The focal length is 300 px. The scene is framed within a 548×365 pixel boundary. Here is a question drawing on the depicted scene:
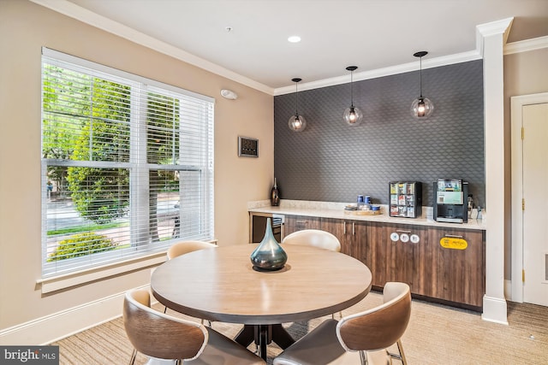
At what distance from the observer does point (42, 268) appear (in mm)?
2361

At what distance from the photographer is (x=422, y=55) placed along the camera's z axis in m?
3.43

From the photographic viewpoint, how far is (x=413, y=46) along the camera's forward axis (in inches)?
126

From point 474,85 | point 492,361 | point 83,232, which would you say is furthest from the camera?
point 474,85

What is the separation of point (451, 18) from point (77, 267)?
386cm

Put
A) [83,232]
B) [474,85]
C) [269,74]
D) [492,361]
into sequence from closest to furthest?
[492,361] → [83,232] → [474,85] → [269,74]

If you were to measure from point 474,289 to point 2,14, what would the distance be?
4.47 meters

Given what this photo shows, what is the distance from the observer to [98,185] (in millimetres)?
2715

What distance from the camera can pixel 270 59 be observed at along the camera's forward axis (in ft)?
11.6

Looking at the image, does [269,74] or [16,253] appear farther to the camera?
[269,74]

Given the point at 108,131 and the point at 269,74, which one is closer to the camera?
the point at 108,131

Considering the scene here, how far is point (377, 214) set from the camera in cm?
375

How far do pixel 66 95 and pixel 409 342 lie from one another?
3.43 m

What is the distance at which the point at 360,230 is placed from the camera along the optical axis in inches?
138

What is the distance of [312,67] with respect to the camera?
3.85m

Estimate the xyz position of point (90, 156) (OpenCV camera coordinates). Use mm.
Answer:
(-1597, -223, 2637)

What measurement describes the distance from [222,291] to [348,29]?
256cm

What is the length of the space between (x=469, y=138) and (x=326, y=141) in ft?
5.74

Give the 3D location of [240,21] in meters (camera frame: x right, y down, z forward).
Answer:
(-0.30, -1.42, 2.68)

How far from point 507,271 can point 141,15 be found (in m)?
4.38

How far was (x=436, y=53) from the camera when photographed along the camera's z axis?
11.1ft

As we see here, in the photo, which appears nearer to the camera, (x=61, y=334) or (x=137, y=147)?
(x=61, y=334)

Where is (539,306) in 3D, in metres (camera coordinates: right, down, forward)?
(2.69, 1.25, 3.06)
